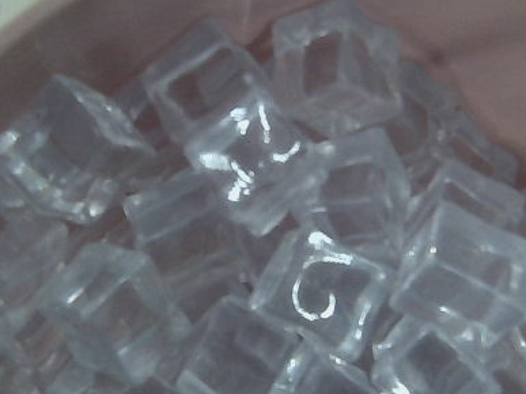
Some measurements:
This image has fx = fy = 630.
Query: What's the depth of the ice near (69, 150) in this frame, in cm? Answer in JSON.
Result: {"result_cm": 13.1}
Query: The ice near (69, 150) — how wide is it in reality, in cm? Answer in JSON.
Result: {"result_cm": 2.6}
